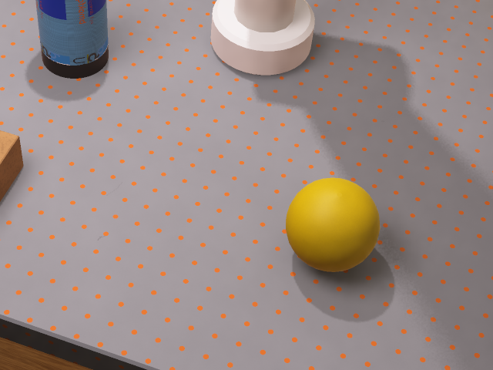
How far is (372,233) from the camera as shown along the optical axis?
2.268ft

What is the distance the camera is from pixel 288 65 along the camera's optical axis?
848 millimetres

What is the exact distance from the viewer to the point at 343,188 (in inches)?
27.23

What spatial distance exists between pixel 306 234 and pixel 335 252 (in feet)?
0.076

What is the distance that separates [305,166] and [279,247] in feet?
0.276

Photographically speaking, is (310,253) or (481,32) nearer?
(310,253)

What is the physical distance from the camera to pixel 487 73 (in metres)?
0.876

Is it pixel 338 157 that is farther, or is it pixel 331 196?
pixel 338 157

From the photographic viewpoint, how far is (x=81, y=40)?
0.804m

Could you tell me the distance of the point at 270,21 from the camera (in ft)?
2.717

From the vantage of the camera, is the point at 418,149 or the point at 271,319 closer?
the point at 271,319

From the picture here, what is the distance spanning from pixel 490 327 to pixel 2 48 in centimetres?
45.9

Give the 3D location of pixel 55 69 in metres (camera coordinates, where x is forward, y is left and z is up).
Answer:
(0.831, 0.158, 0.095)

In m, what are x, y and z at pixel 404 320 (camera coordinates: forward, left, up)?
(0.704, -0.111, -0.095)

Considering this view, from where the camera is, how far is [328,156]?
2.623ft

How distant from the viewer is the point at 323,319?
700mm

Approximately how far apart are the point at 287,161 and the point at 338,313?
0.144 metres
